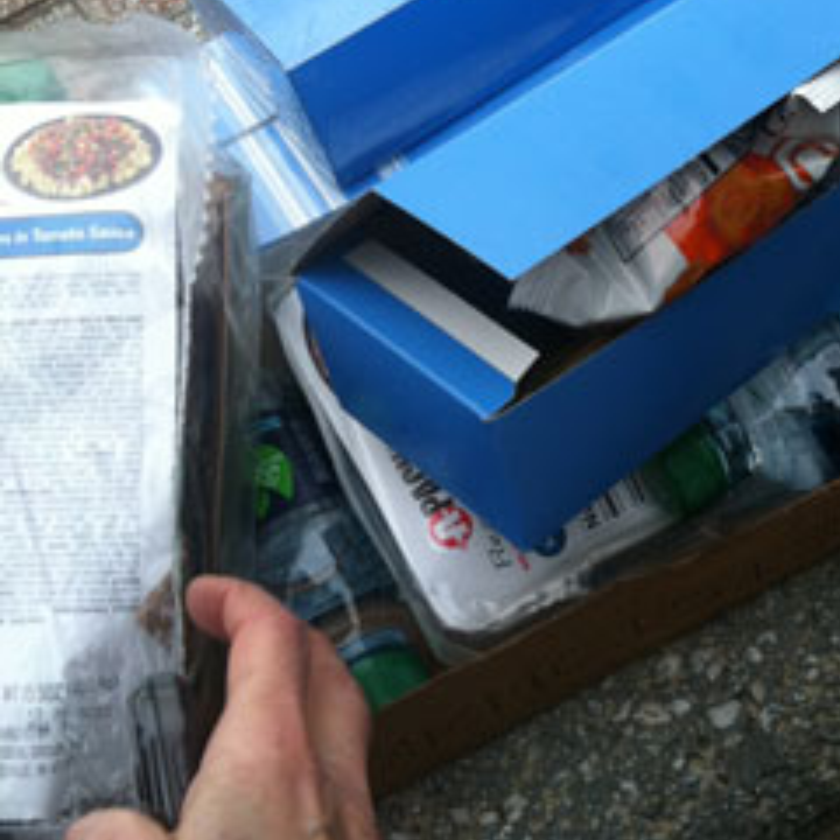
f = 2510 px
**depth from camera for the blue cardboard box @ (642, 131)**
About 67.0 centimeters.

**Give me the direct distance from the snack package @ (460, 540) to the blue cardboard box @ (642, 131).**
About 14.9 centimeters.

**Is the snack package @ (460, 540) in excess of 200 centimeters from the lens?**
No.

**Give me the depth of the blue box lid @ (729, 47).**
About 68.2 centimeters.

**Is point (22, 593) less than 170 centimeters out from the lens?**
Yes.

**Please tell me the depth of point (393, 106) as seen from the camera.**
About 72.0 centimeters.

